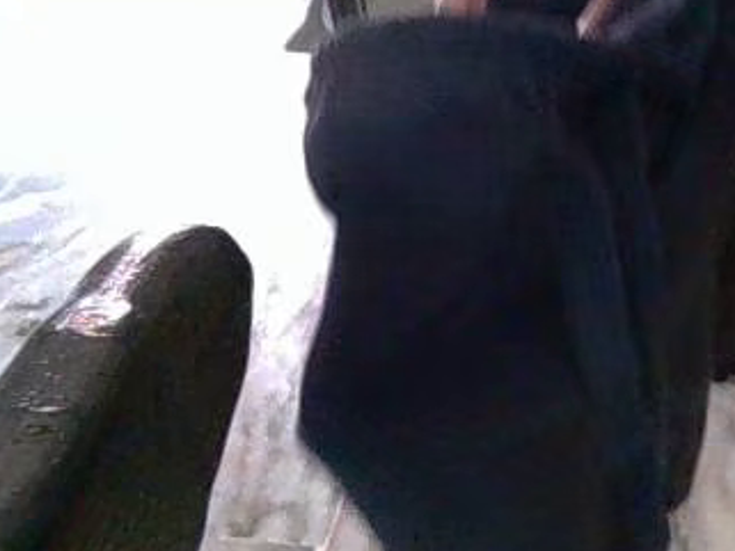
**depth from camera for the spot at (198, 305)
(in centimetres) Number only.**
8.8

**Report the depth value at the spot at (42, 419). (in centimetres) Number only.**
6.8

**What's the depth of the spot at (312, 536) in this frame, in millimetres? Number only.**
948

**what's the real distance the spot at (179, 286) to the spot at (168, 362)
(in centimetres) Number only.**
0.9

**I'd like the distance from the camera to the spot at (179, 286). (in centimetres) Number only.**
8.5

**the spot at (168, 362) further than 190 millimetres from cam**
no

